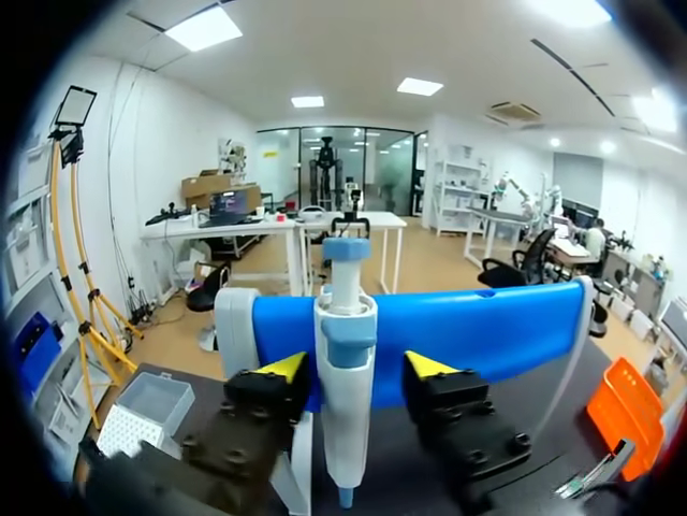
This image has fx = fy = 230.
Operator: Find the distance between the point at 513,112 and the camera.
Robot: 8.0 feet
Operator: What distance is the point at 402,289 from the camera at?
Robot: 7.4 feet
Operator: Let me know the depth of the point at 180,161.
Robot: 6.9 feet
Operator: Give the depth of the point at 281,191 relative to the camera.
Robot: 17.4 feet
